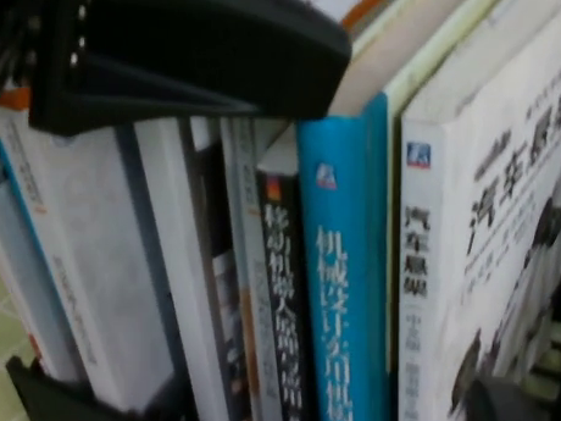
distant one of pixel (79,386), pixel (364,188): pixel (79,386)
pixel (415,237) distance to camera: 21 cm
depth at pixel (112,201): 30 cm
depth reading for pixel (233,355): 33 cm
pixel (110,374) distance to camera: 34 cm
